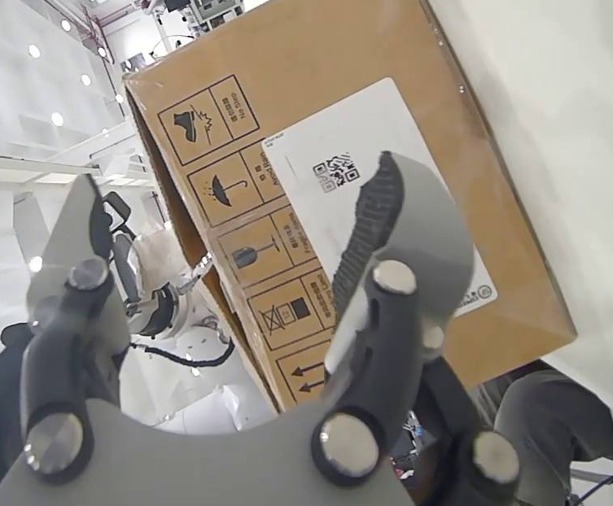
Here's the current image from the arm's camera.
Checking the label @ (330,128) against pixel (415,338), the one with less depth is pixel (415,338).
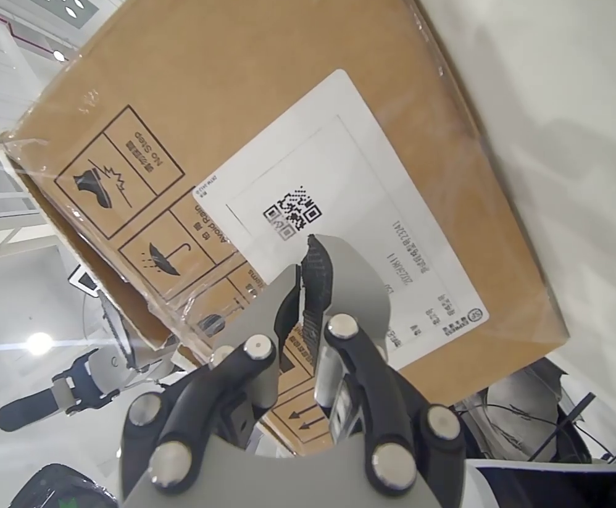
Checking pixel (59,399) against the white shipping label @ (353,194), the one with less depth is the white shipping label @ (353,194).
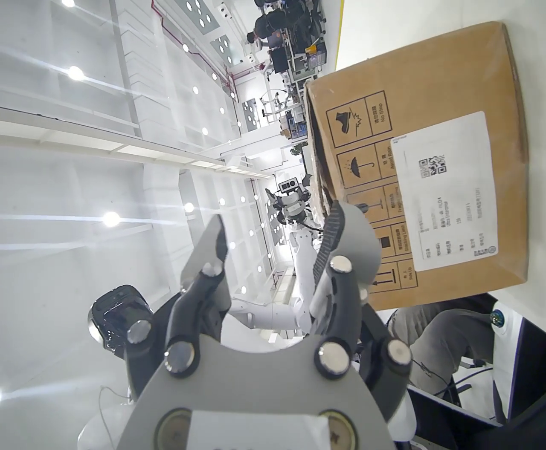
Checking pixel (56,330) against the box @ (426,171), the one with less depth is the box @ (426,171).
